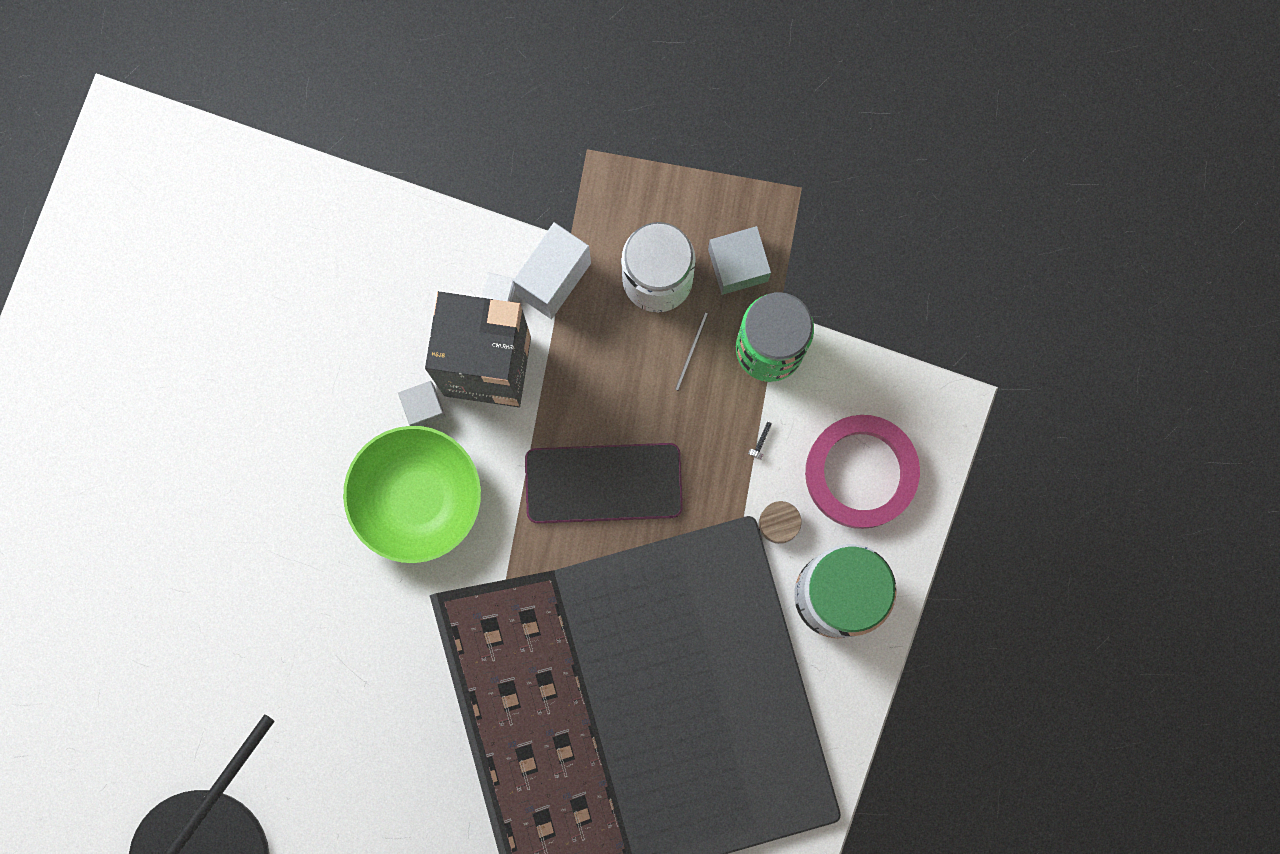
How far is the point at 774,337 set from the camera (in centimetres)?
191.3

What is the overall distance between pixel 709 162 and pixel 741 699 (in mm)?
1029

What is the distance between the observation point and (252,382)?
6.724ft

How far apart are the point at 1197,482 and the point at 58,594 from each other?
150.3cm

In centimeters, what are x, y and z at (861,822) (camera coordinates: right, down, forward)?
(28.7, 51.3, 272.6)

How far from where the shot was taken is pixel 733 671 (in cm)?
200.5

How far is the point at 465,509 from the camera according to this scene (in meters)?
2.015

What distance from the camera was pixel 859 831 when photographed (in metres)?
2.725

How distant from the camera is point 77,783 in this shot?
200.5 centimetres

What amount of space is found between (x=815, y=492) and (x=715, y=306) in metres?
0.209

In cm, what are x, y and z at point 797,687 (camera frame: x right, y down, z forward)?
(15.0, 24.8, 200.3)

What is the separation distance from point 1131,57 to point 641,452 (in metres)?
1.172

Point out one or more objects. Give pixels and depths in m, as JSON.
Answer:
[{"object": "jar", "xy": [845, 591], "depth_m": 1.874}]

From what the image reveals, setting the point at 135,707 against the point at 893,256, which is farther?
the point at 893,256

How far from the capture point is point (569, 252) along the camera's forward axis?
1.975m

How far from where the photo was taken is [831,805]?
199.1 cm

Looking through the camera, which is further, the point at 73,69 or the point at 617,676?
the point at 73,69
